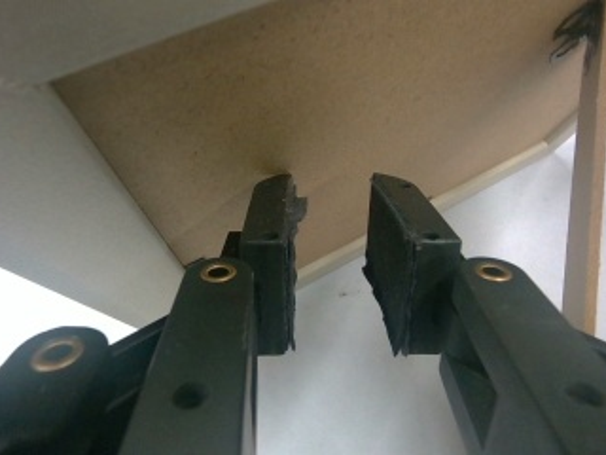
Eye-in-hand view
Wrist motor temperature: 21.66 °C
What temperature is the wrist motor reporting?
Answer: 21.66 °C
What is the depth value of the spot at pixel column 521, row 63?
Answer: The distance between the camera and the spot at pixel column 521, row 63 comes out to 0.160 meters.
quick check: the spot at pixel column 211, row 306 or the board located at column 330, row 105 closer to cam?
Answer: Between the spot at pixel column 211, row 306 and the board located at column 330, row 105, the lens is nearest to the spot at pixel column 211, row 306.
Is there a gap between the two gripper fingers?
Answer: Yes, they're apart.
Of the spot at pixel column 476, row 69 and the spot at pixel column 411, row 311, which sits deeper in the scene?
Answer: Of the spot at pixel column 476, row 69 and the spot at pixel column 411, row 311, the one sitting further away is the spot at pixel column 476, row 69.
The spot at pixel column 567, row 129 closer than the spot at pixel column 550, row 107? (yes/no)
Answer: No
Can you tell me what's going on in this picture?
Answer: A black two-fingered gripper is held open in front of a brown board and some pale panels, with a white surface behind.
